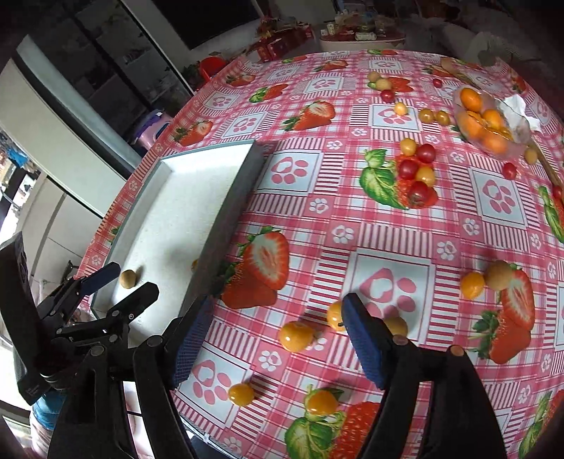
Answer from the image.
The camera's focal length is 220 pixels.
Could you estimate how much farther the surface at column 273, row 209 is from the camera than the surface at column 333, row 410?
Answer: 11.5cm
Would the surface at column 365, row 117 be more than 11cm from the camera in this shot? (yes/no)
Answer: Yes
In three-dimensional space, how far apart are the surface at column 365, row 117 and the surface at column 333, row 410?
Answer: 33.2cm
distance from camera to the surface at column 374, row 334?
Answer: 7.9cm
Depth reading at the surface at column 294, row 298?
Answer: 17.8cm
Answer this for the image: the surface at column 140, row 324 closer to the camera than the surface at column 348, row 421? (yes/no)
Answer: No
